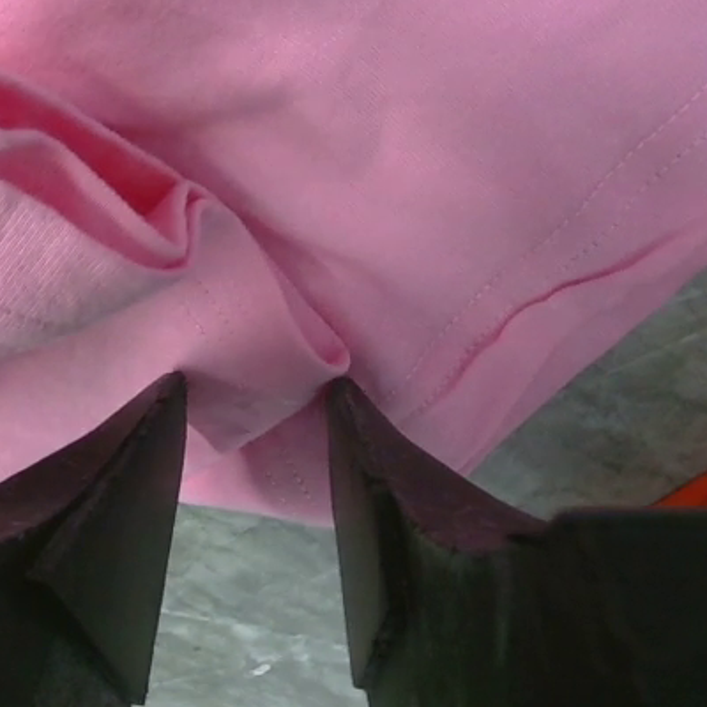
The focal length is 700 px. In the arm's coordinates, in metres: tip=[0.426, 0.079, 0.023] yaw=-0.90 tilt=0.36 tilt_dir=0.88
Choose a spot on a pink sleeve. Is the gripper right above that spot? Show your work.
Pink sleeve: pixel (230, 361)
Spot straight below the gripper: (254, 387)
Offset right in the picture ≈ -0.005 m
Offset up in the picture ≈ 0.007 m
Picture right, in the arm's axes = (cos(yaw), sin(yaw)) = (cos(-0.90), sin(-0.90)) = (0.622, -0.783)
Picture up, in the arm's axes = (-sin(yaw), cos(yaw)) = (0.783, 0.622)
Move = offset right * picture right + offset up * picture up = -0.005 * (0.622, -0.783) + 0.007 * (0.783, 0.622) = (0.002, 0.008) m
Goal = tip + move = (0.426, 0.079) + (0.002, 0.008) = (0.428, 0.087) m
Length of the move = sqrt(0.002^2 + 0.008^2) = 0.008 m
Lined up (within 0.02 m)? 0.008 < 0.02, so yes
